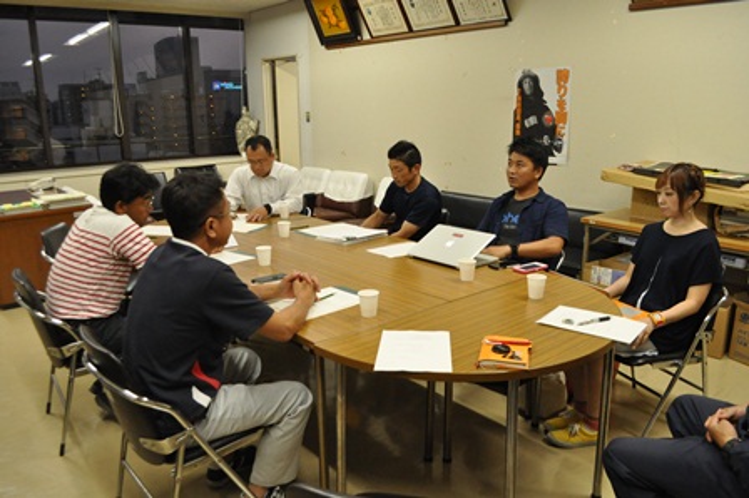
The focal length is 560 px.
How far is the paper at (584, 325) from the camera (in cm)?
184.3
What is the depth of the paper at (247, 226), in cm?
350.4
